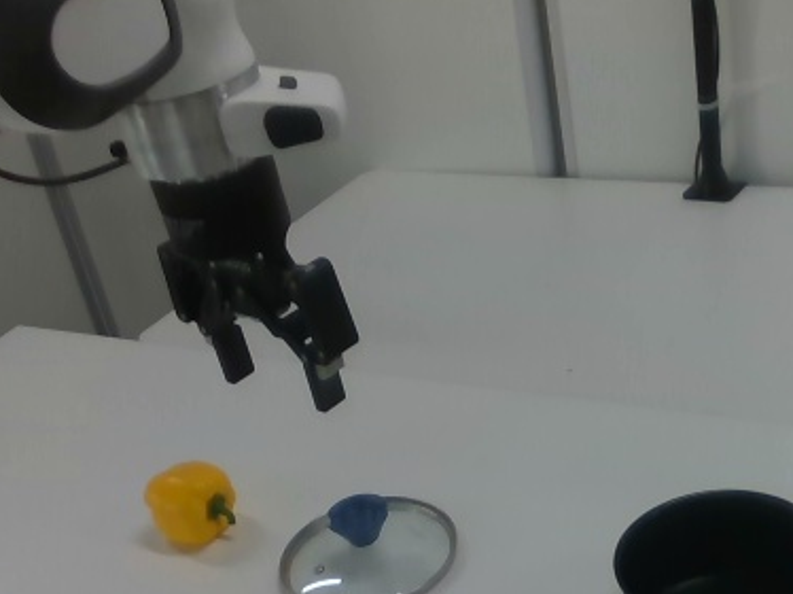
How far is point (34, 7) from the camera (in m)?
0.619
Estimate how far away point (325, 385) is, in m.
0.827
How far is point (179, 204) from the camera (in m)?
0.763
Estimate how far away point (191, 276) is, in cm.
86.4
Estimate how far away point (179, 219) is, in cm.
77.2
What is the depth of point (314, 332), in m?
0.791
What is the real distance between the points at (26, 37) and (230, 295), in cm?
23.8
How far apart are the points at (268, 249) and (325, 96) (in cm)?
10.0
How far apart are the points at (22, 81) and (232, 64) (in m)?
0.135
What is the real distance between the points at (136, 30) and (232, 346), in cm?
26.8
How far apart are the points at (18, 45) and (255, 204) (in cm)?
18.0
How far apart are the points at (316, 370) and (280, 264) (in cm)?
7.1
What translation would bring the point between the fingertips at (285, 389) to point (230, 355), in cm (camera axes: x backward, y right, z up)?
-1.1, -4.0, 2.4
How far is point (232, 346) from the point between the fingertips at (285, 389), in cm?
5.0
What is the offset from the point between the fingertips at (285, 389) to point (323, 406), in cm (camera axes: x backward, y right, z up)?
3.8, 3.2, -1.3
